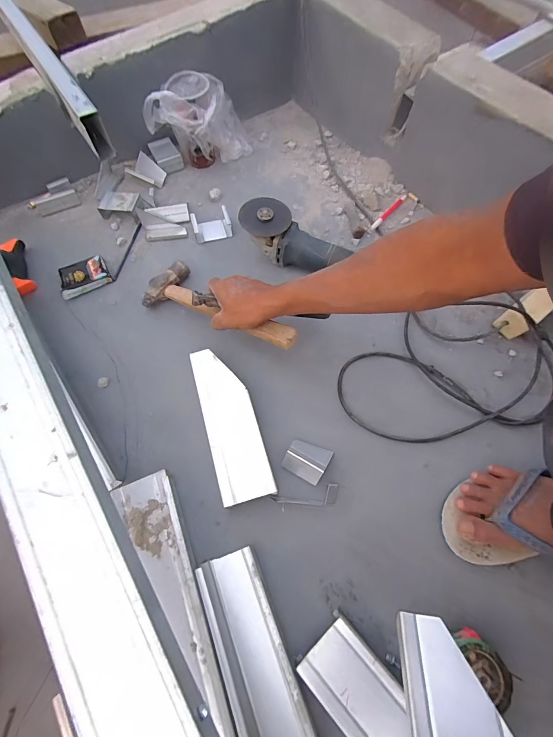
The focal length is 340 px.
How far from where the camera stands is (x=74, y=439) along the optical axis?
0.349 meters

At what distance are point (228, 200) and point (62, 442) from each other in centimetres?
63.6

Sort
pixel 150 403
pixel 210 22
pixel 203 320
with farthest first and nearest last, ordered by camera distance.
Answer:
pixel 210 22
pixel 203 320
pixel 150 403

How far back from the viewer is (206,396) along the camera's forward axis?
53.6 centimetres

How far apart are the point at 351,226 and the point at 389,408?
0.418 meters

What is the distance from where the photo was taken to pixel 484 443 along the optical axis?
1.747 feet

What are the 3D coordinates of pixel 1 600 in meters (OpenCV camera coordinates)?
(-0.407, 0.343, 0.501)

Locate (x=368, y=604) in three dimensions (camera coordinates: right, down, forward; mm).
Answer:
(119, 303, 434)

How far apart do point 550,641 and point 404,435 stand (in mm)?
296

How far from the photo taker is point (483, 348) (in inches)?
23.59

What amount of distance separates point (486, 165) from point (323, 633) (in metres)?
0.788

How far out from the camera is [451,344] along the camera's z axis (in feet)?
1.966

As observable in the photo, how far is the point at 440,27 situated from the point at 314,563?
2.248 metres

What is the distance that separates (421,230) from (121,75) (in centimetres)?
74.4

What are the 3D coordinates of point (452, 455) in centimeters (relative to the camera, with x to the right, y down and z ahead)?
(27.0, 13.4, 52.1)

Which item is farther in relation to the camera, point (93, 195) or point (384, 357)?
point (93, 195)

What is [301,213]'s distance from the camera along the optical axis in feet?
2.458

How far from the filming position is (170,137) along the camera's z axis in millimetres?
791

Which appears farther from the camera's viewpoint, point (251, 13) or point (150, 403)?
point (251, 13)

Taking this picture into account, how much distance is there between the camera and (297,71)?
846 millimetres

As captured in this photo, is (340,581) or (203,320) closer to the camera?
(340,581)

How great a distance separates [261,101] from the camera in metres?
0.878

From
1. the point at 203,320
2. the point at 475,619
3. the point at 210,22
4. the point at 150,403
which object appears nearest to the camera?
the point at 475,619
